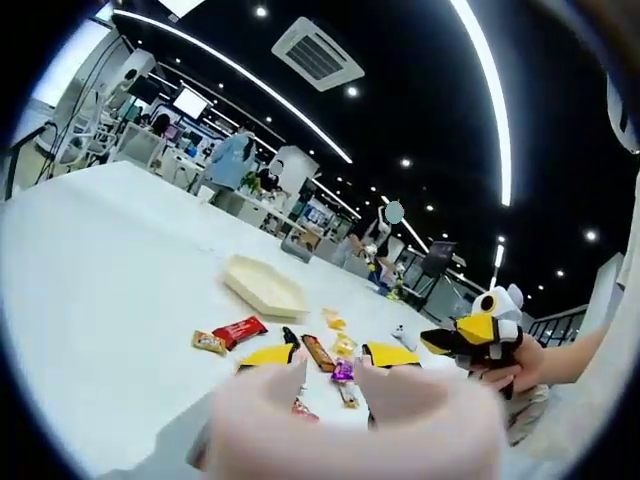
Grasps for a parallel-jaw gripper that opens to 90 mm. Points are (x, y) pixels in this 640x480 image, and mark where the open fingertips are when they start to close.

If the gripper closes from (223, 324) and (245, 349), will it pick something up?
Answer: Yes

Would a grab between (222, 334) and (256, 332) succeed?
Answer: No

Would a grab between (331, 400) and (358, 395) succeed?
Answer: Yes

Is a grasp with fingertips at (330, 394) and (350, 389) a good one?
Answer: No

